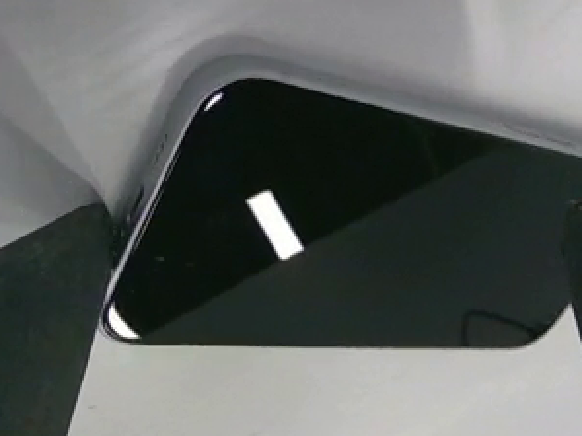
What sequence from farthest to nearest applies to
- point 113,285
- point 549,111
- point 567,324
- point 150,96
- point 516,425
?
point 516,425
point 567,324
point 549,111
point 113,285
point 150,96

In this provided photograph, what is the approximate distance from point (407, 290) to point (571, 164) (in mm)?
54

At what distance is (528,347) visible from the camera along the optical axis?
0.271 metres

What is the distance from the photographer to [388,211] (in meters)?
0.179

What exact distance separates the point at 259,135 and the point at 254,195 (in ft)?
0.051

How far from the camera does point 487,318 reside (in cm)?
22.9

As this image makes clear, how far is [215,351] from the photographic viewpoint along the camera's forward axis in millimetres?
199

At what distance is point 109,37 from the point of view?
0.129 m

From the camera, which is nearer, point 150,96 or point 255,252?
point 150,96

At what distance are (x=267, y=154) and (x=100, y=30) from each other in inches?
1.64

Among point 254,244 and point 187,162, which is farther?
point 254,244

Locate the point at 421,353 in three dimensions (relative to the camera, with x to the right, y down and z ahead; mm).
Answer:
(41, 42, 243)

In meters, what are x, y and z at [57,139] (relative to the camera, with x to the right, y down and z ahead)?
(-0.042, -0.014, 0.139)

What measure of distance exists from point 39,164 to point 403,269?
0.095 metres

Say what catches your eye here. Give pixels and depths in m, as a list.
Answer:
- phone (357,217): 0.175 m

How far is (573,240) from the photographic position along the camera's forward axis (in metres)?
0.141

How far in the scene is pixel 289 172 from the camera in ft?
0.519

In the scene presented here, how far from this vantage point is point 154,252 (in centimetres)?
15.9
